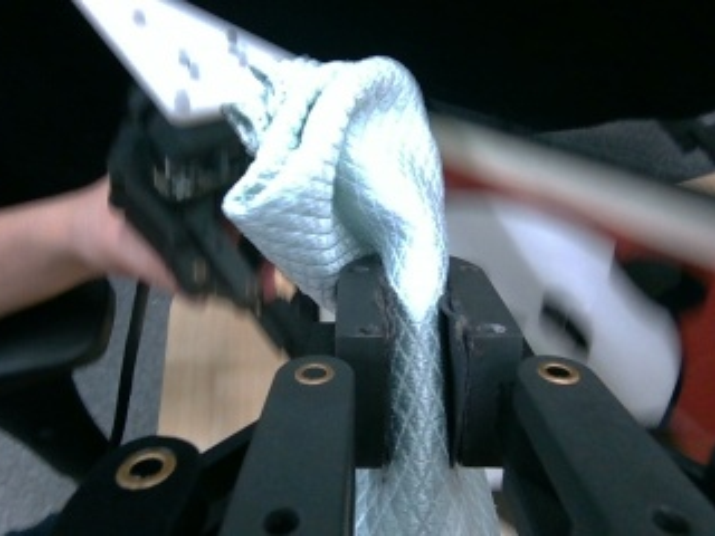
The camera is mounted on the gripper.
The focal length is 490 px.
[request] Work out how far the spot at pixel (372, 36) is from the pale cloth at pixel (342, 168). [cm] Answer in a sentence.
[reply] The distance of the spot at pixel (372, 36) from the pale cloth at pixel (342, 168) is about 101.4 centimeters.
[request] What depth would a depth sensor at the camera report for the pale cloth at pixel (342, 168) in cm? Answer in a sentence.
[reply] The z-distance from the camera to the pale cloth at pixel (342, 168) is 9.0 centimeters.
[request] For this image, is the spot at pixel (1, 387) less than 20 centimeters away from the camera? (Y/N)
[reply] N
[request] Which lies at the greater depth: the spot at pixel (416, 443) or the spot at pixel (16, 99)? Answer in a sentence.
[reply] Given the spot at pixel (416, 443) and the spot at pixel (16, 99), the farther one from the lens is the spot at pixel (16, 99).
[request] Depth to the spot at pixel (21, 144), please. [cm] Answer in a sentence.
[reply] The camera sees the spot at pixel (21, 144) at a depth of 111.8 centimeters.
